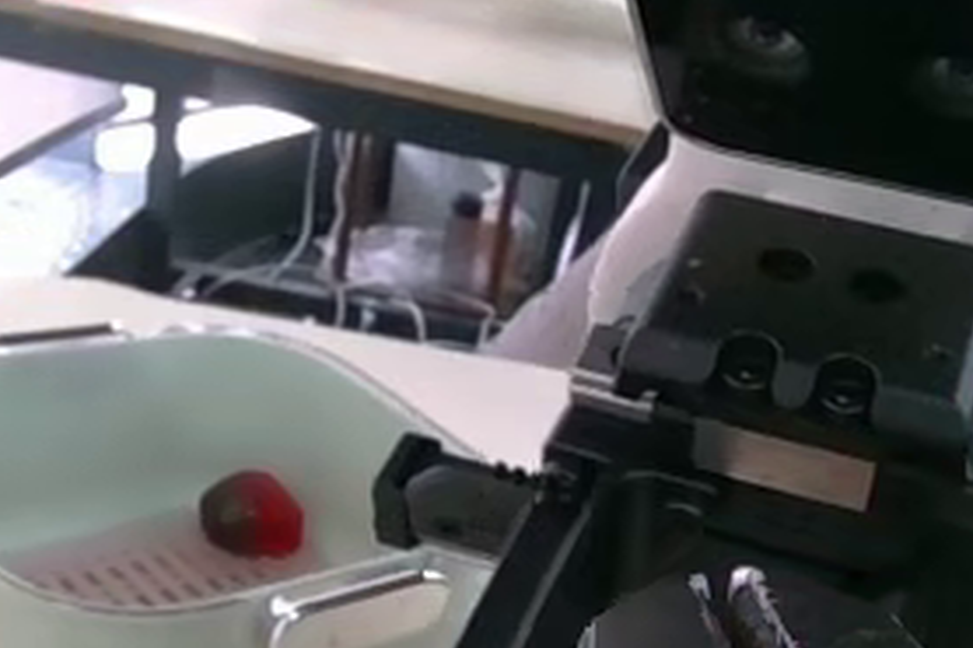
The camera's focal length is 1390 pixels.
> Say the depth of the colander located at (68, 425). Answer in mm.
429
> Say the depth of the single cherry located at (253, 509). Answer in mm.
437
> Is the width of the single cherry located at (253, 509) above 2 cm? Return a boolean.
true
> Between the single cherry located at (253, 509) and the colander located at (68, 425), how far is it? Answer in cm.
6.3
